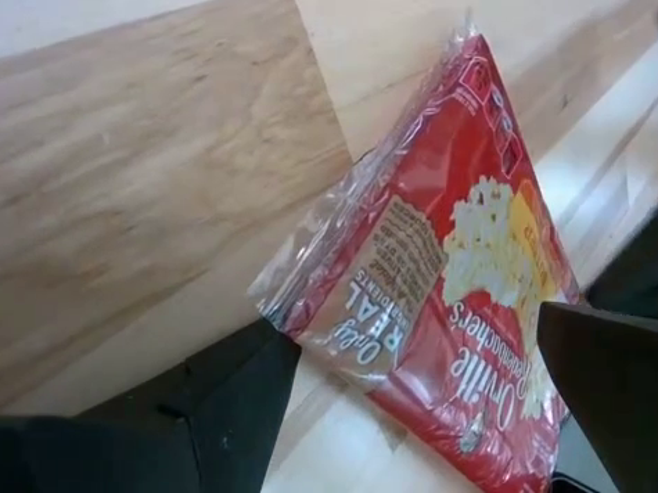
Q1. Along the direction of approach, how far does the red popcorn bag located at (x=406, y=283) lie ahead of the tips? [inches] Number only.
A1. 0.6

